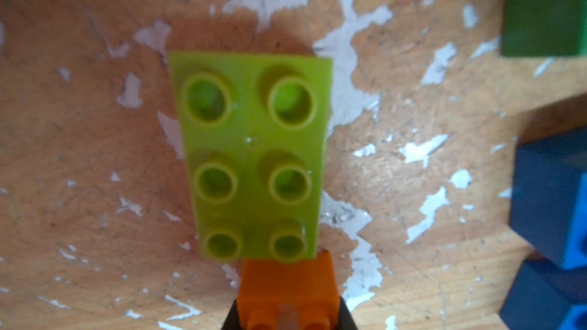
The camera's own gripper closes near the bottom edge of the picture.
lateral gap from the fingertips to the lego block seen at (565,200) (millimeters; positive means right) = +73
